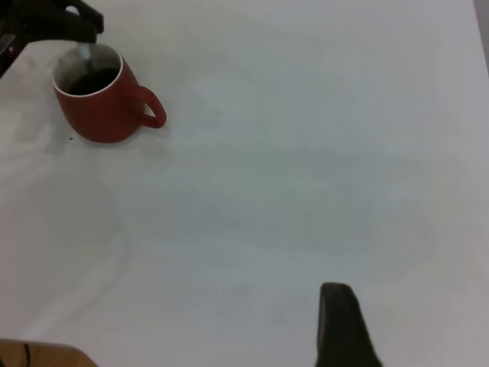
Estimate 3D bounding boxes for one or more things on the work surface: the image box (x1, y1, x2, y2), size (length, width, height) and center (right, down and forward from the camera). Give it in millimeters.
red mug: [53, 44, 167, 143]; [113, 81, 88]; [-157, -105, 562] mm

